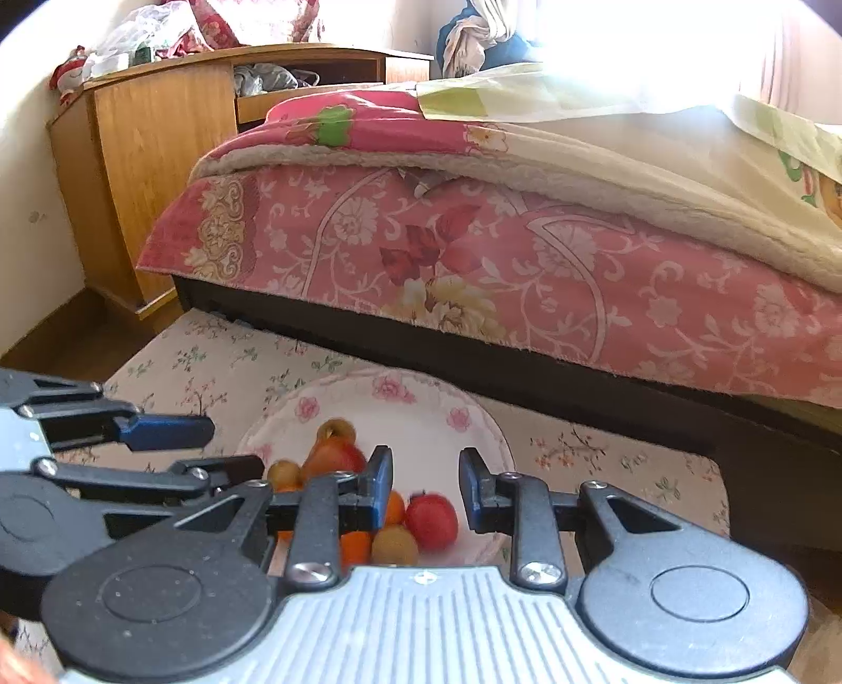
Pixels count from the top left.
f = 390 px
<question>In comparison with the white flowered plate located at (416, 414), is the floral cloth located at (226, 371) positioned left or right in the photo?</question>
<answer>left</answer>
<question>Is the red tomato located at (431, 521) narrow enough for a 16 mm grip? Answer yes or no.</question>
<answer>no</answer>
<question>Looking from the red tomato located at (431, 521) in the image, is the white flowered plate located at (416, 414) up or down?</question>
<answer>up</answer>
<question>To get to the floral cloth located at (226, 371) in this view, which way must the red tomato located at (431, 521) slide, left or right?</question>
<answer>left</answer>
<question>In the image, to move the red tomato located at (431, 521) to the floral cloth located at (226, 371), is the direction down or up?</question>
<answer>up</answer>
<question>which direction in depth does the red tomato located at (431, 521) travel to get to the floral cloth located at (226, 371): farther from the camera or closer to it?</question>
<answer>farther</answer>
